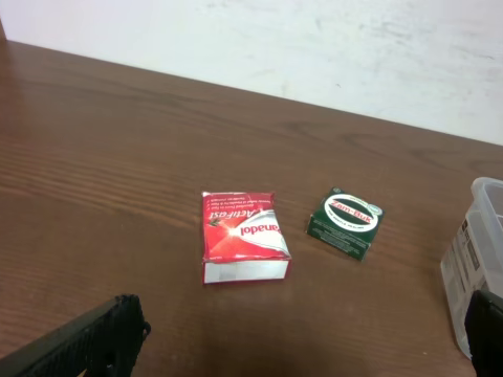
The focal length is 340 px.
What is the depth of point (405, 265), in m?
0.336
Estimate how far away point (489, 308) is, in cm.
8.4
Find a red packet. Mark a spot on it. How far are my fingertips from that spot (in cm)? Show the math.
Where the fingertips would meet: at (293, 309), depth ≈ 9.5 cm
Red packet: at (246, 254), depth ≈ 26.7 cm
Ahead = object depth - fingertip depth = 26.7 - 9.5 = 17.2 cm
Right of the fingertips ≈ -3.8 cm
Down from the fingertips ≈ 1.8 cm
Total distance = sqrt(ahead^2 + right^2 + down^2) = sqrt(17.2^2 + (-3.8)^2 + 1.8^2) = 17.7 cm
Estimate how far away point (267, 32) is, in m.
0.538
